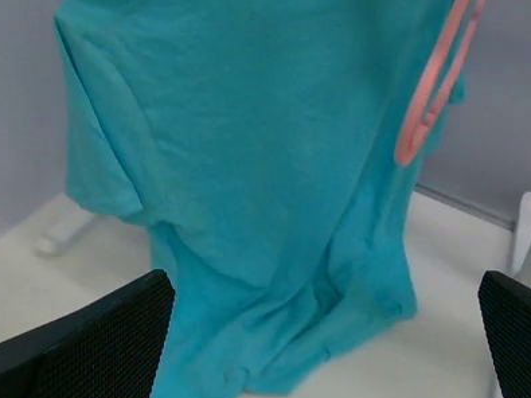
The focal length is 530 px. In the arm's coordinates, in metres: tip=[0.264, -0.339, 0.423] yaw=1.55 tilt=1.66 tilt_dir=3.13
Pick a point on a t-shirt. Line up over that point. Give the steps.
T-shirt: pixel (242, 73)
Spot straight below the gripper: below the image
Offset right in the image ≈ -0.078 m
Offset up in the image ≈ 0.349 m
Image right, in the arm's axes = (cos(yaw), sin(yaw)) = (cos(1.55), sin(1.55)) = (0.021, 1.000)
Image up, in the arm's axes = (-sin(yaw), cos(yaw)) = (-1.000, 0.021)
Move = offset right · image right + offset up · image up = -0.078 · (0.021, 1.000) + 0.349 · (-1.000, 0.021) = (-0.351, -0.071) m
Target = tip + move = (0.264, -0.339) + (-0.351, -0.071) = (-0.087, -0.410) m
Length of the move = √((-0.351)² + (-0.071)²) = 0.358 m
Lined up to begin with (within 0.02 m)? 0.358 ≥ 0.02, so no
